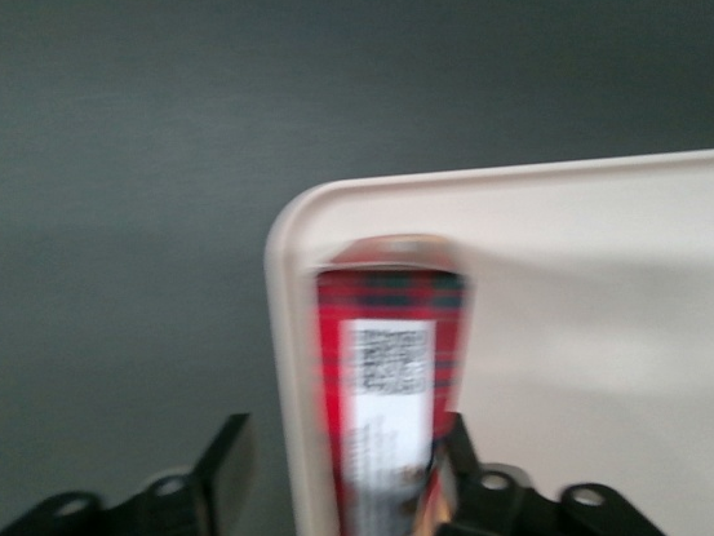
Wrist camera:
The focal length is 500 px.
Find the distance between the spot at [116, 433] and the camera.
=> Around 252 millimeters.
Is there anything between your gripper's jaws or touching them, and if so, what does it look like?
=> A red plaid package, seemingly near or touching one jaw
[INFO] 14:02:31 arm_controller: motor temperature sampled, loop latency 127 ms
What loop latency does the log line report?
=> The log line reports a loop latency of 127 ms.
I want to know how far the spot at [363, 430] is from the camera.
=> Depth: 130 millimeters.
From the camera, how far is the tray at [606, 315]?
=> It's 213 millimeters away.
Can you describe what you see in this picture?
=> A blurry view shows a red plaid package with a white label in the corner of a pale tray on a dark grey surface, with two black gripper jaws at the bottom.
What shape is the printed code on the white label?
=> Roughly square
